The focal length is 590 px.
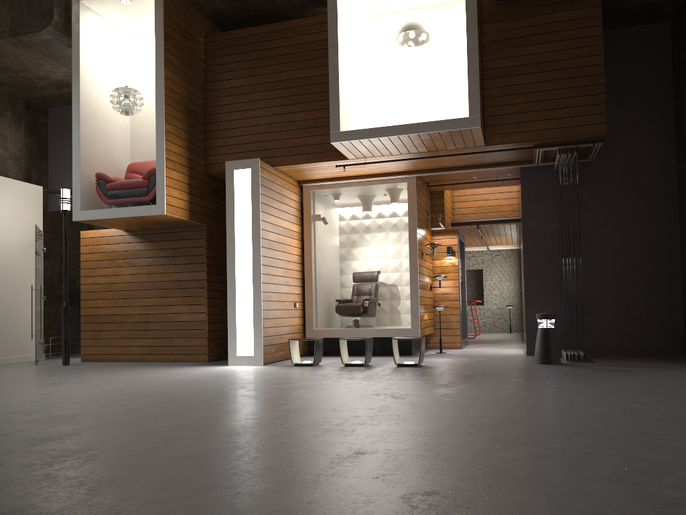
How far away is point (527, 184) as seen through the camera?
9.56 m

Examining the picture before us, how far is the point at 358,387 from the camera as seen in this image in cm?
597

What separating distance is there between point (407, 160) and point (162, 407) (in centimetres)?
566

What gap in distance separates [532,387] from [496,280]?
532 inches

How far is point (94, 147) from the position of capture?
9284 mm

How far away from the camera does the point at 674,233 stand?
894 cm

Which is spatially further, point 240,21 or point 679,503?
point 240,21

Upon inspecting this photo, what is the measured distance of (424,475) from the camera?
2.76 m

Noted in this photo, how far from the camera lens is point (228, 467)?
2982 mm

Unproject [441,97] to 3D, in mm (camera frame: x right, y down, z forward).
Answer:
(1553, -2998, 9388)

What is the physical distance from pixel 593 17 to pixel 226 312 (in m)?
7.10

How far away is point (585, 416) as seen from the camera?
417cm

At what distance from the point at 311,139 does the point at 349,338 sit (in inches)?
124

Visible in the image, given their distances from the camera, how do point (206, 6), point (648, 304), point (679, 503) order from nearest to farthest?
point (679, 503), point (648, 304), point (206, 6)

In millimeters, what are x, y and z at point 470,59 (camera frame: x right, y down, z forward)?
(1627, -2903, 7567)

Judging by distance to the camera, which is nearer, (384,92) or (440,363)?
(440,363)

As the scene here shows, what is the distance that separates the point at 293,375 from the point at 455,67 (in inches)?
218

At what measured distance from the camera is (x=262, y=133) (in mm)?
9402

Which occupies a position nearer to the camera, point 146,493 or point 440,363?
point 146,493

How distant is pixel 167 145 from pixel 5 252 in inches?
153

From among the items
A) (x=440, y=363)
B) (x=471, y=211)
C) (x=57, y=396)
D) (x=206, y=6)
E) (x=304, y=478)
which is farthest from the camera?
(x=471, y=211)

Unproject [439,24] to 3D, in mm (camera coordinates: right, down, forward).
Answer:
(1538, -4170, 9427)

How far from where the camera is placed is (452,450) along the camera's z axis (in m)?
3.23
